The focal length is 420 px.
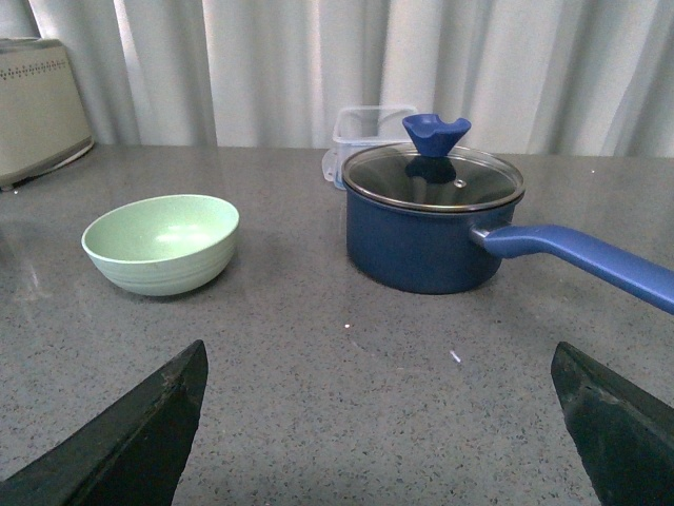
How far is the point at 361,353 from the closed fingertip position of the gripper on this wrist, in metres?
0.224

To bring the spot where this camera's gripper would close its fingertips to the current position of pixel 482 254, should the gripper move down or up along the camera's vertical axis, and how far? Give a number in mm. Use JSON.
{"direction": "up", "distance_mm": 26}

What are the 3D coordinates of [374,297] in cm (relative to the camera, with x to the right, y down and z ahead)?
(3.3, 3.6, 37.9)

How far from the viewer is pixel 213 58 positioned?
703 millimetres

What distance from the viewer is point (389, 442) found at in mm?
254

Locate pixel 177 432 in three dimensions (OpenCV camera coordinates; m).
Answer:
(-0.032, 0.035, 0.084)

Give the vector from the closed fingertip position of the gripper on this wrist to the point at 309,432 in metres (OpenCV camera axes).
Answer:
(-0.026, 0.086, 0.159)

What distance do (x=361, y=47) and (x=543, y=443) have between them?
637 mm

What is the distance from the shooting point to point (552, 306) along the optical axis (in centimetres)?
36.8

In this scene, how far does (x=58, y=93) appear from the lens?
0.684 m

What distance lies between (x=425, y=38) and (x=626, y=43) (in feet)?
1.031

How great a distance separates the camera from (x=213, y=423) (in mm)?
265

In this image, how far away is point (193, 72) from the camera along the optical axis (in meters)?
0.745

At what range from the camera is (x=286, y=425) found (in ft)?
0.867

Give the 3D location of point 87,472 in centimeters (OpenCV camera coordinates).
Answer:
(-3.6, 3.1, 6.0)

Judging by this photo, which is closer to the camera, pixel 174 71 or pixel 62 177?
pixel 62 177

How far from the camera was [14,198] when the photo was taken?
0.578m

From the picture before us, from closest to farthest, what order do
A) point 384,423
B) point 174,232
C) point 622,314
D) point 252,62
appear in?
point 384,423 → point 622,314 → point 174,232 → point 252,62

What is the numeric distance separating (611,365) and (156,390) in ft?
1.100

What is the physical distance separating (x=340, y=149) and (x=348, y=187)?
20.3cm

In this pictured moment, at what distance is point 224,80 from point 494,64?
1.489 ft

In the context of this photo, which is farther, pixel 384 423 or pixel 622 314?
pixel 622 314

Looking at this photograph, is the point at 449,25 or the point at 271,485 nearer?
the point at 271,485

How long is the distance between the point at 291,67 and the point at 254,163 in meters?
0.185

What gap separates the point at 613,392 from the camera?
0.080 meters

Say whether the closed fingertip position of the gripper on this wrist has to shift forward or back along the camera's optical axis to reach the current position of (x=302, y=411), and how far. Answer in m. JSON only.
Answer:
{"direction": "forward", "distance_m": 0.172}

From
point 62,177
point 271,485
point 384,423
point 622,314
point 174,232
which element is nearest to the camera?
point 271,485
